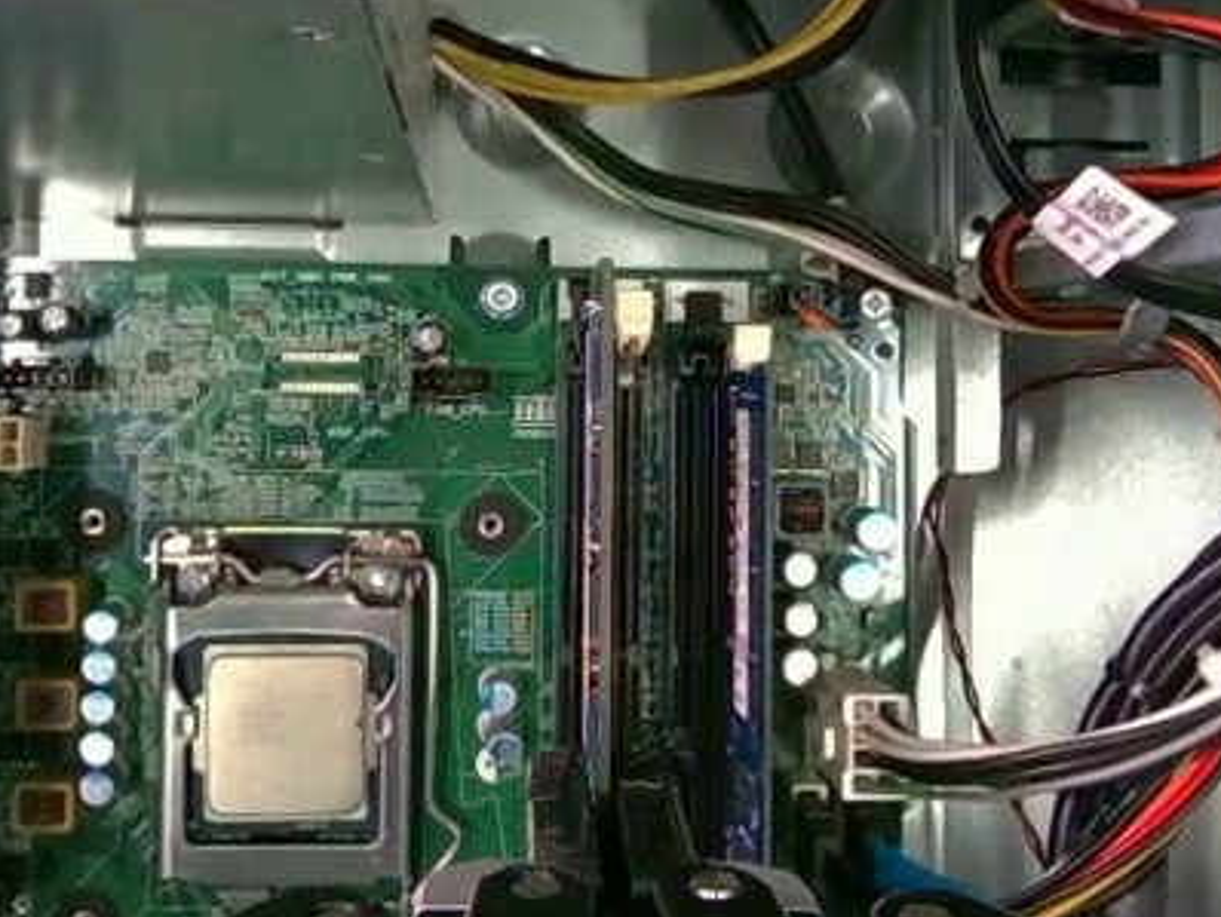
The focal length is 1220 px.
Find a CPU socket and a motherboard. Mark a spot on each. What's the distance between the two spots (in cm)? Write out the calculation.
CPU socket: pixel (296, 648), depth ~ 22.6 cm
Motherboard: pixel (118, 599), depth ~ 22.9 cm
Gap in the image plane ~ 3.5 cm
Depth gap = 22.9 - 22.6 = 0.3 cm
Distance = sqrt(gap in the image plane**2 + depth gap**2) = sqrt(3.5**2 + 0.3**2) = 3.5 cm
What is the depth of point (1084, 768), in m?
0.186
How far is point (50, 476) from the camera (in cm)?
23.0
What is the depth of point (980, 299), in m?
0.224
